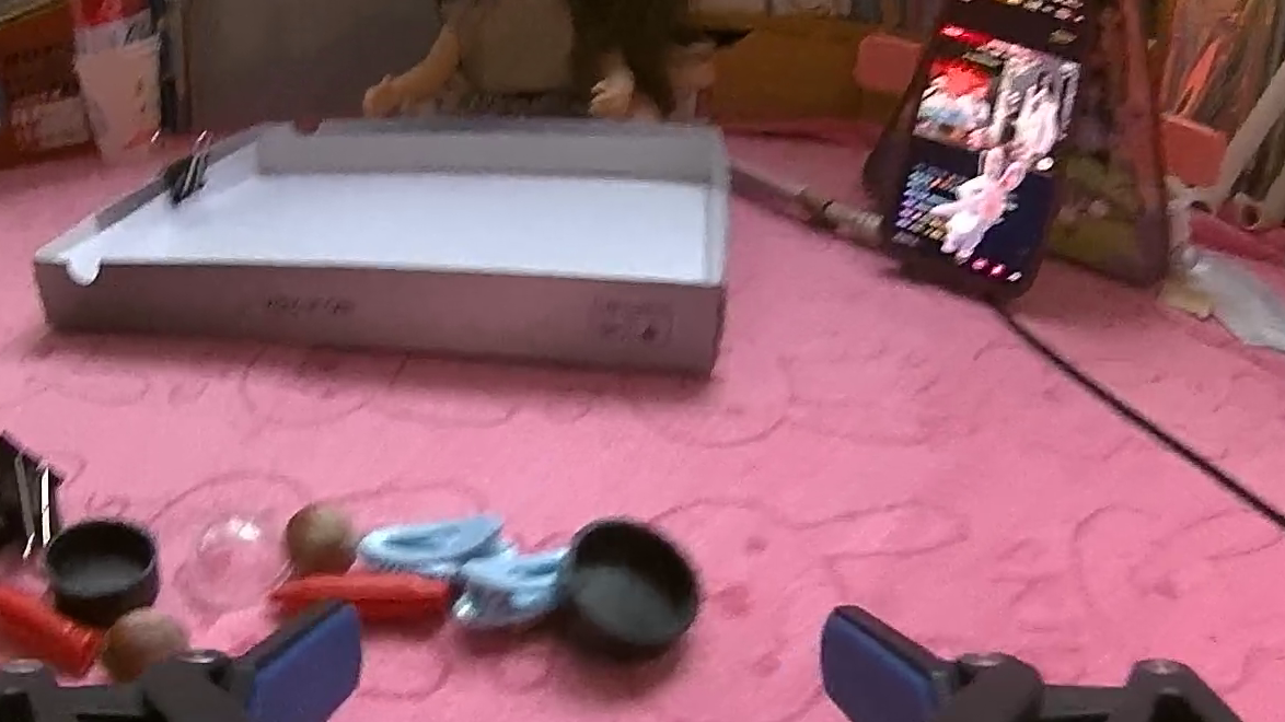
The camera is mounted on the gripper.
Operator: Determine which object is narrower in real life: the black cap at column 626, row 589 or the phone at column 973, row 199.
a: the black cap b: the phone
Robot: a
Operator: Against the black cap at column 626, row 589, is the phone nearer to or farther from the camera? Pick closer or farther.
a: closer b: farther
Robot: b
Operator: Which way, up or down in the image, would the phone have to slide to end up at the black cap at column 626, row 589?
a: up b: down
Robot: b
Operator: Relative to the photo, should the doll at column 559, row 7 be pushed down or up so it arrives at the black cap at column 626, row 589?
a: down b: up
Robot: a
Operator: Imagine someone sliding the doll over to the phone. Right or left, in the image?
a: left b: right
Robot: b
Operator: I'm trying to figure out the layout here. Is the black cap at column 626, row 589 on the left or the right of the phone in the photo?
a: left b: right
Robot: a
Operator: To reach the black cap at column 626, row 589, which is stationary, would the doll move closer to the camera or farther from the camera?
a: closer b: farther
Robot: a
